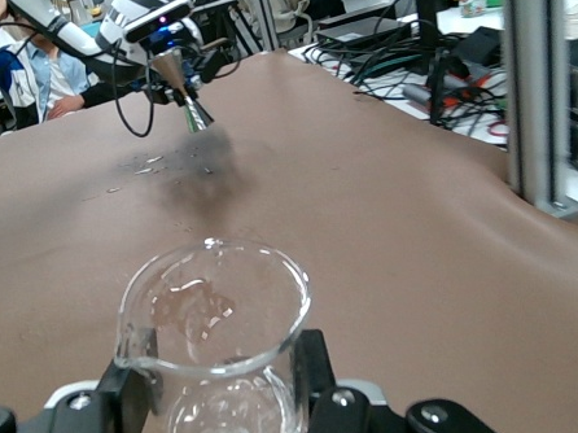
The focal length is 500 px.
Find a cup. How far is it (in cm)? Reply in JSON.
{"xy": [214, 310], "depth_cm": 15.9}
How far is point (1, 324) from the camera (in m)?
0.573
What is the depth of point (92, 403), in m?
0.114
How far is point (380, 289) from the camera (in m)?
0.467
